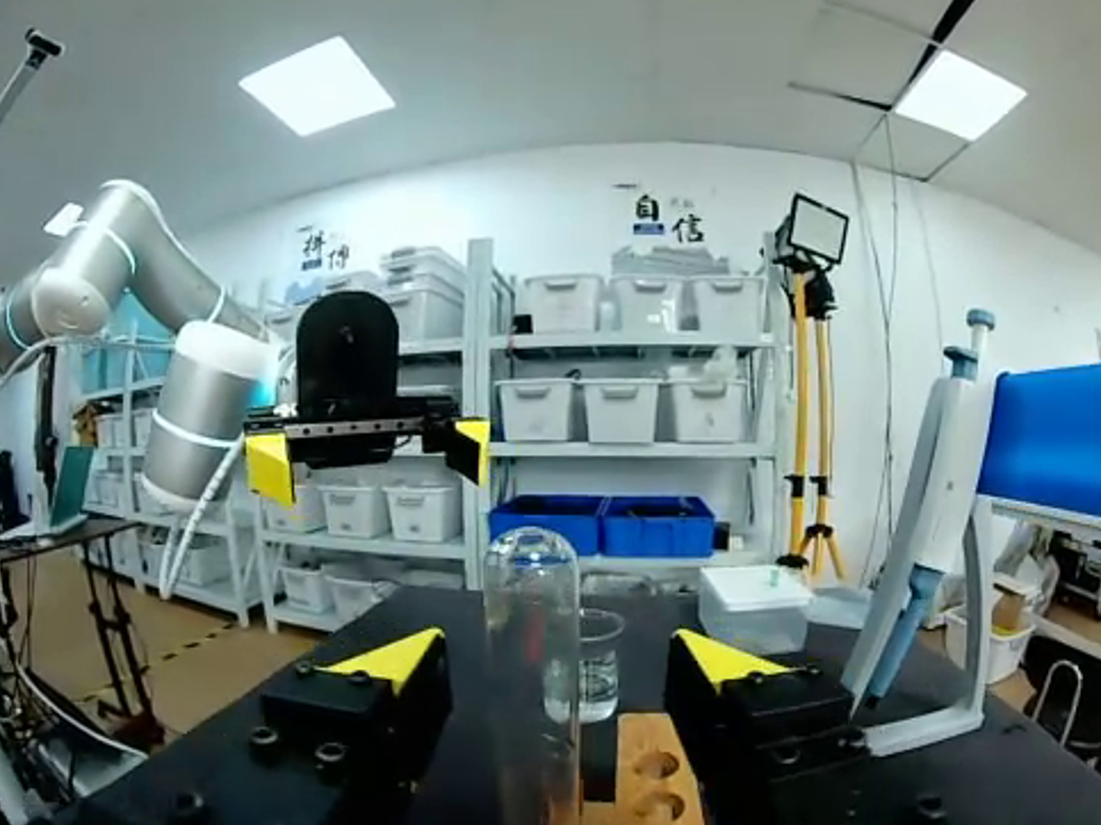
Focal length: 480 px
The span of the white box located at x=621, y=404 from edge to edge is 0.25 m.
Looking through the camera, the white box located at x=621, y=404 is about 1.70 m away.
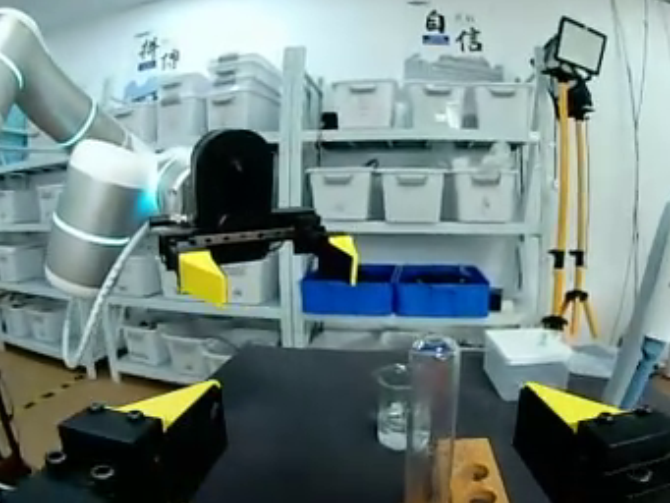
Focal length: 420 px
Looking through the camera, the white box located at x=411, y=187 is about 1.75 m away.
